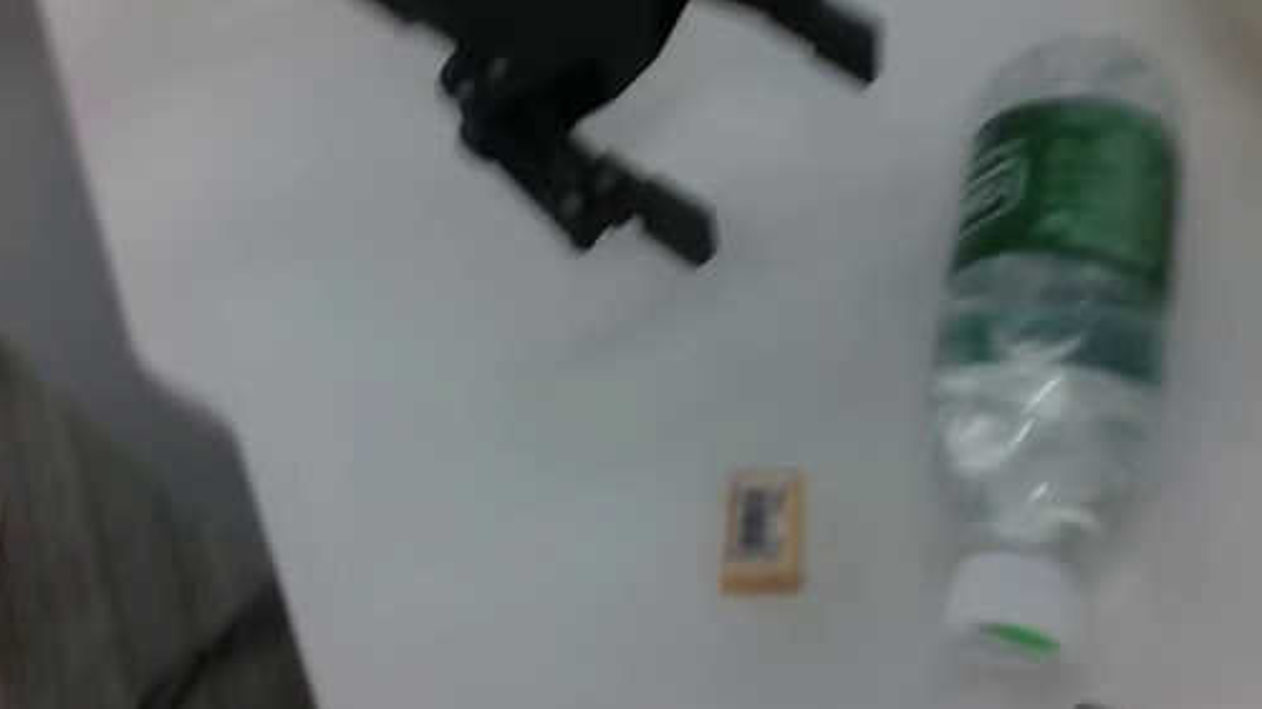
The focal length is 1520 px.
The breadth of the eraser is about 2.2 centimeters.
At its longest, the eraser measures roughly 3.4 centimeters.
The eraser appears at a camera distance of 41.4 centimeters.
